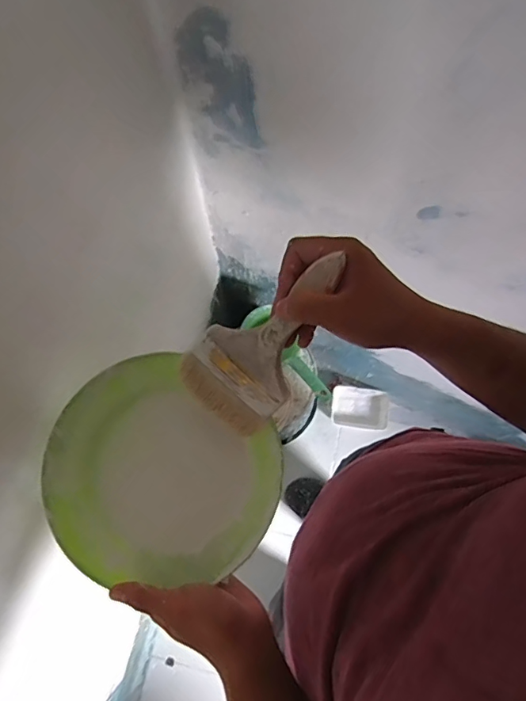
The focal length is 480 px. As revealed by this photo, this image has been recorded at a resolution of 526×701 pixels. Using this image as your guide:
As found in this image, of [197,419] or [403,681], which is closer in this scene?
[403,681]

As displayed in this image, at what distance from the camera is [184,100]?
61.4 centimetres

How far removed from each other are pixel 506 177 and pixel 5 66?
21.97 inches

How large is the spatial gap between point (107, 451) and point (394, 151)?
443 mm

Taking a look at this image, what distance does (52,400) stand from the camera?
0.900 m

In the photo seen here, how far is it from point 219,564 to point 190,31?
53.8 centimetres

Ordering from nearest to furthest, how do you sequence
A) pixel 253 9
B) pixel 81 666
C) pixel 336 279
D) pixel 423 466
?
pixel 336 279
pixel 423 466
pixel 253 9
pixel 81 666

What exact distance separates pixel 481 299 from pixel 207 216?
0.505m

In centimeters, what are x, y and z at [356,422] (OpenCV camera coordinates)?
(28.7, 22.2, 148.2)

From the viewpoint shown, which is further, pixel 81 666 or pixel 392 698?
pixel 81 666

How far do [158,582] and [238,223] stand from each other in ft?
2.033

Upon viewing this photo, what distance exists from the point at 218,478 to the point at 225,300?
77.7cm

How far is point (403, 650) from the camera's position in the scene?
26.5 cm

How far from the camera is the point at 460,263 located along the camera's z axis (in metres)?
0.657

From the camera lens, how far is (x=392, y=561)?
32.1 cm

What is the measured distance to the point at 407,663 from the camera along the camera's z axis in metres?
0.257

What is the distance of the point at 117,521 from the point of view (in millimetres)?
454

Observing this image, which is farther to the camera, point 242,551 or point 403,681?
point 242,551

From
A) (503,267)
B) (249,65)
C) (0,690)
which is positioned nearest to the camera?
(249,65)

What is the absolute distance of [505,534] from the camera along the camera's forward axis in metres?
0.259

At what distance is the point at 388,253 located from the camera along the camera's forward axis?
0.716m

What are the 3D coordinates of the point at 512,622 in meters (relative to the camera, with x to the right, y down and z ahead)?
(0.113, 0.123, 0.220)

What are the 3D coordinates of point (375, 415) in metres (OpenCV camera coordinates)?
(0.347, 0.200, 1.486)
